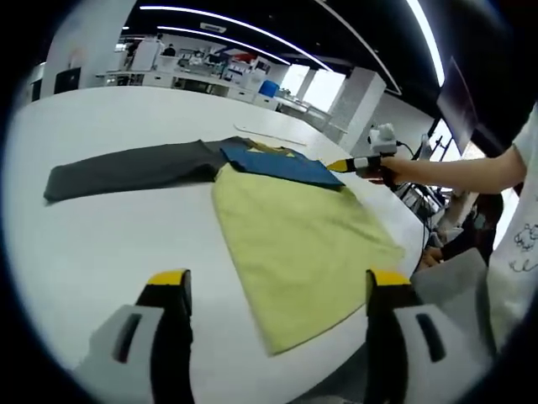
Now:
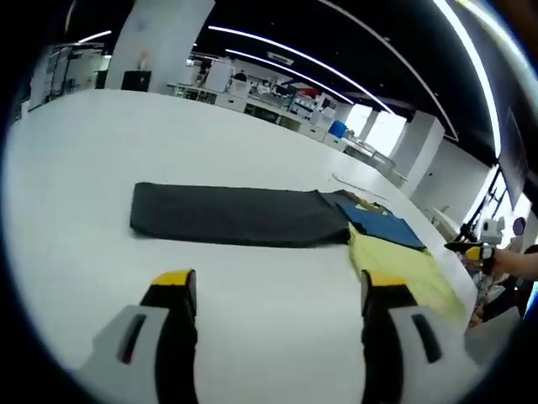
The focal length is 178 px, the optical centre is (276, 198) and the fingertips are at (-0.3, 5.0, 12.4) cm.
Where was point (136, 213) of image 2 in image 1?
[50, 188]
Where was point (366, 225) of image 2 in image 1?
[246, 163]
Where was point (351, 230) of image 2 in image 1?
[225, 168]
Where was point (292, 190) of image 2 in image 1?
[174, 143]
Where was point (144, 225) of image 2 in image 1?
[53, 195]
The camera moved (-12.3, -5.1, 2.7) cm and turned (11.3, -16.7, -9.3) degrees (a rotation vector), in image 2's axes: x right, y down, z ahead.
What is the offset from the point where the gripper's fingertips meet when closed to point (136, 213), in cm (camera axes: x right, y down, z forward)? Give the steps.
Same point in image 1: (50, 188)
Lens distortion: too large to triangulate
Depth by eye ≈ 14.0 cm
Right of the camera ≈ -14.3 cm
Down from the camera ≈ 1.5 cm
Offset = (right, down, depth) − fingertips = (-14.3, 1.5, 14.0) − (-0.3, 5.0, 12.4) = (-14.0, -3.5, 1.6) cm
Is that point where the fingertips would close? no
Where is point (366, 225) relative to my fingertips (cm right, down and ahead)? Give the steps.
Same point in image 1: (246, 163)
Lens distortion: too large to triangulate
Depth by eye ≈ 32.1 cm
Right of the camera ≈ 17.9 cm
Down from the camera ≈ 5.5 cm
Offset = (right, down, depth) − fingertips = (17.9, 5.5, 32.1) − (-0.3, 5.0, 12.4) = (18.2, 0.5, 19.7) cm
Is that point where the fingertips would close? no
